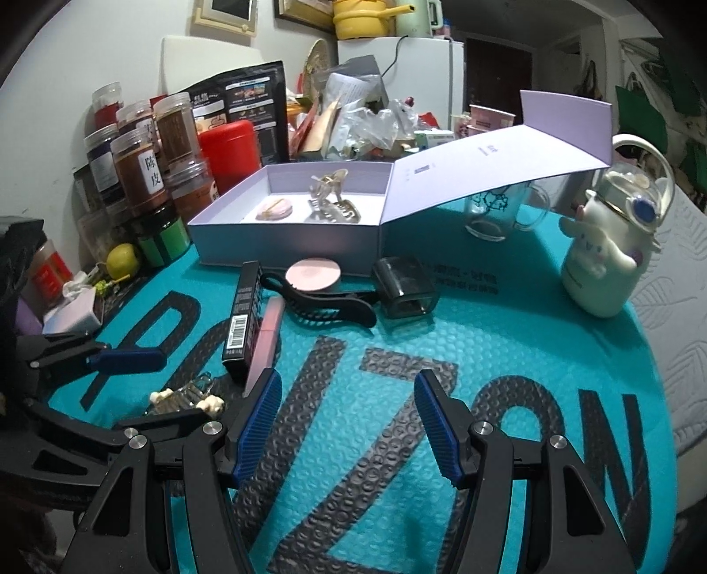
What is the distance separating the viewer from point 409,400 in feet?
0.554

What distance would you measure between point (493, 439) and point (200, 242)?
0.326 m

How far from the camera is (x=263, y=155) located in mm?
455

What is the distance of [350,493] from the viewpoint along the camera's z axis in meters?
0.126

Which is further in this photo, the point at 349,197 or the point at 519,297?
the point at 349,197

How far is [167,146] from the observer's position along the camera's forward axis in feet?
0.926

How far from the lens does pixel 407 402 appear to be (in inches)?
6.63

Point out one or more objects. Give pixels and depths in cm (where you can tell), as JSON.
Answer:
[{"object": "red canister", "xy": [230, 149], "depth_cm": 34.7}, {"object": "white fridge", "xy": [397, 74], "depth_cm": 77.9}, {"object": "carton", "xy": [245, 318], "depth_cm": 19.8}, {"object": "glass mug", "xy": [507, 212]}, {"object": "lemon", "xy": [121, 258], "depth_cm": 27.5}, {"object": "yellow pot", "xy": [363, 17]}]

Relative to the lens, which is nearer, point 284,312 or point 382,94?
point 284,312

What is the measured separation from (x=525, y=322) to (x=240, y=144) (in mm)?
448

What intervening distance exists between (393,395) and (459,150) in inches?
11.50

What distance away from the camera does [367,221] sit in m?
0.348

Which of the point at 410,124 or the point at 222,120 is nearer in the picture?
the point at 222,120

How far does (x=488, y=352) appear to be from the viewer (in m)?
0.191

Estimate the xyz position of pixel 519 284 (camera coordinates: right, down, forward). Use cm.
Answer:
(18.4, -1.8, 24.9)

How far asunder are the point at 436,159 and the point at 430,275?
150 mm

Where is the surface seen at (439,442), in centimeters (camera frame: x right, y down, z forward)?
(3.1, 4.8, 8.0)

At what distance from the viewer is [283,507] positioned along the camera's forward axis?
0.120m
